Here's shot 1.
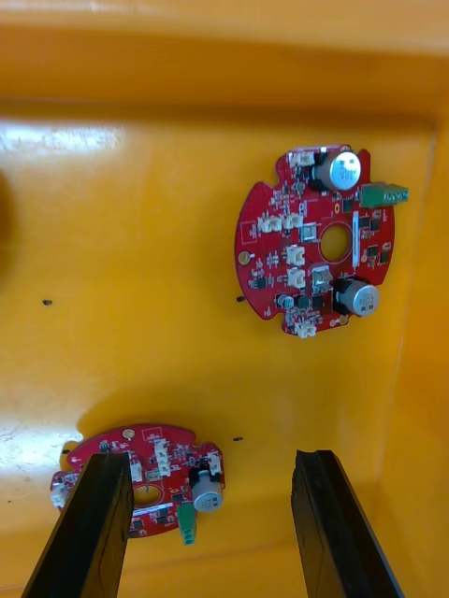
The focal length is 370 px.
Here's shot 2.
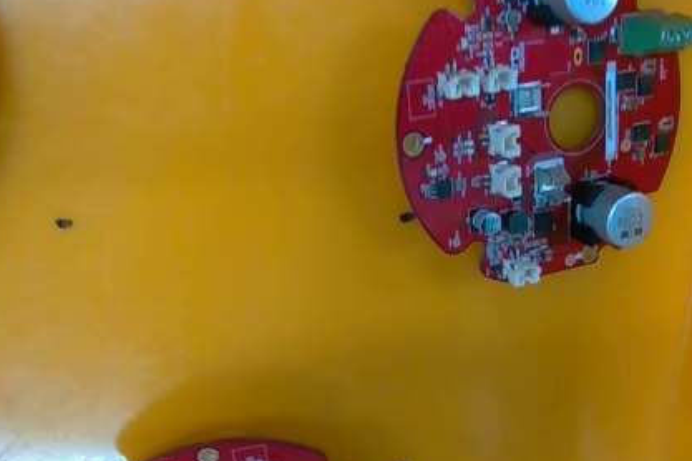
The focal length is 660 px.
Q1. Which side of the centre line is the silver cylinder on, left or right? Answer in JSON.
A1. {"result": "right"}

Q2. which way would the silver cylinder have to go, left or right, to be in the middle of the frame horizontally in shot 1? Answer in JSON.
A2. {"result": "left"}

